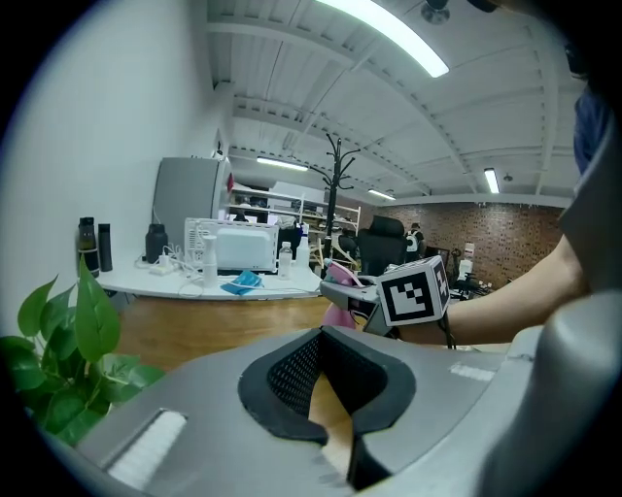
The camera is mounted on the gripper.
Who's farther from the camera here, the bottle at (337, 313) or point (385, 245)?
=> point (385, 245)
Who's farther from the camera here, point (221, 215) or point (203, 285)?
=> point (221, 215)
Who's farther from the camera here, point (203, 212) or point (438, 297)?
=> point (203, 212)
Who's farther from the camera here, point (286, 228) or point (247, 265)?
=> point (286, 228)
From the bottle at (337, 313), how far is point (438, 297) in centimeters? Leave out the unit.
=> 15.5
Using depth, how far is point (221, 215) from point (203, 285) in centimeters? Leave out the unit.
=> 78.7
